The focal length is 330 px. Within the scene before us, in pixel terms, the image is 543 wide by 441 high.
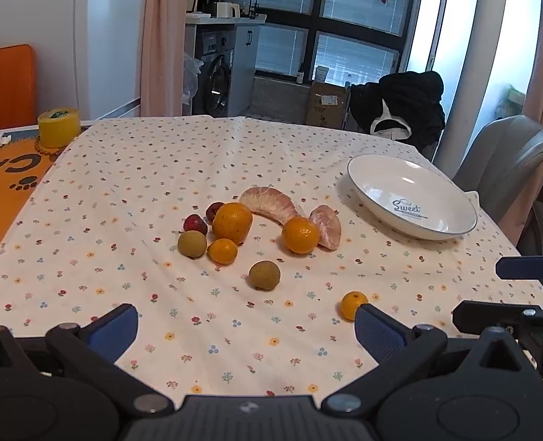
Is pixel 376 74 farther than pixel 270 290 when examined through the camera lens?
Yes

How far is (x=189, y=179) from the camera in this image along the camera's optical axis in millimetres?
433

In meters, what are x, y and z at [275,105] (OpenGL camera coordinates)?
(0.048, 1.053, -2.887)

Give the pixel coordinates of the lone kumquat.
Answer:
(352, 303)

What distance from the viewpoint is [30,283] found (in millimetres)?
242

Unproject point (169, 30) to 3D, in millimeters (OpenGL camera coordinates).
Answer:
(-398, 773, -1128)

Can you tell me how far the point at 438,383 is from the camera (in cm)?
6.1

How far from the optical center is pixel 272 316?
10.60 inches

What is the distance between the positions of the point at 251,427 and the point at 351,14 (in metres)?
3.045

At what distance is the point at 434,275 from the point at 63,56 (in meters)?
1.128

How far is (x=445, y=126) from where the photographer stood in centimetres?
133.9

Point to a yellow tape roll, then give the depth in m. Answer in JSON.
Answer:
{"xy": [59, 127], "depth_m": 0.455}

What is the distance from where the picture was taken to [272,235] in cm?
36.2

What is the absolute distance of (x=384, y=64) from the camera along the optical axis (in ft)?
8.492

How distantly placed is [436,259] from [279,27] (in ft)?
9.313

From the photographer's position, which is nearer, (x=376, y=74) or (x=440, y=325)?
(x=440, y=325)

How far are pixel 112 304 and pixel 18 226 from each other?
168mm

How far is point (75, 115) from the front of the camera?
0.477 m

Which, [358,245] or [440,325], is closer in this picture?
[440,325]
